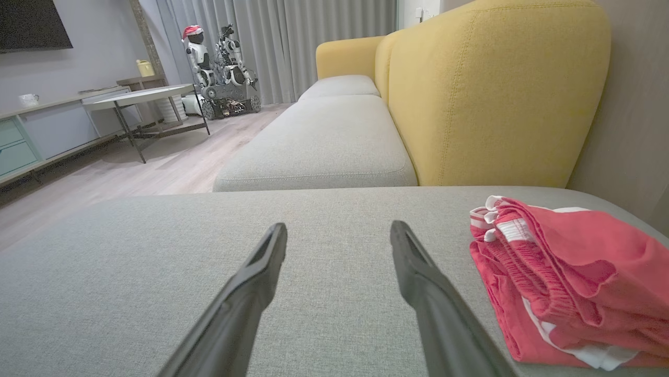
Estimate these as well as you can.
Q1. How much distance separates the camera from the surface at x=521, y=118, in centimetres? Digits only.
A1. 48.1

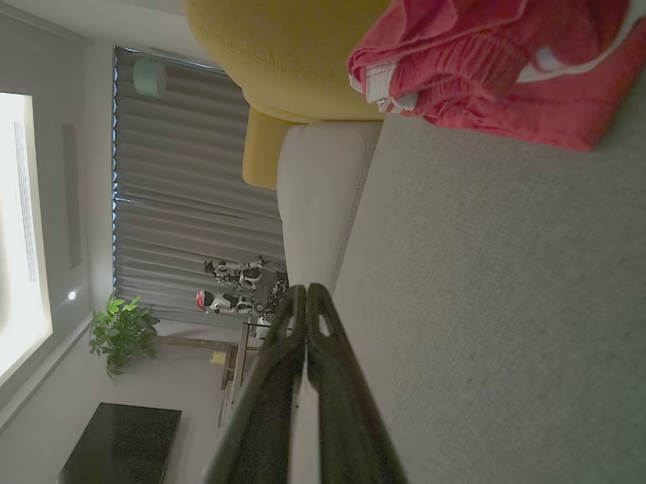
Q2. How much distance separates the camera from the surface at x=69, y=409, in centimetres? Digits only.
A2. 263.3

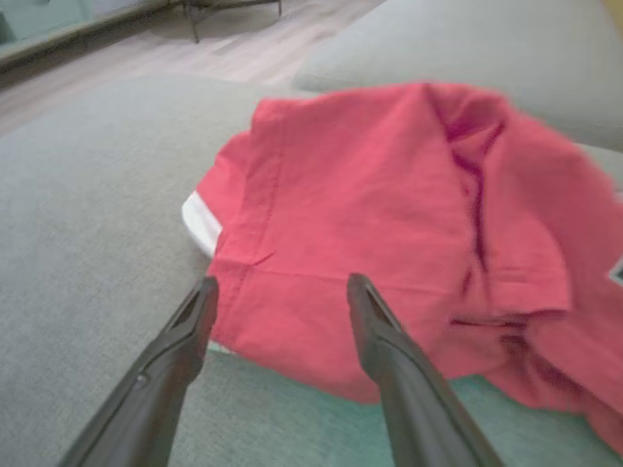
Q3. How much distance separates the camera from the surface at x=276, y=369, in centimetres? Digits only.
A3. 13.6

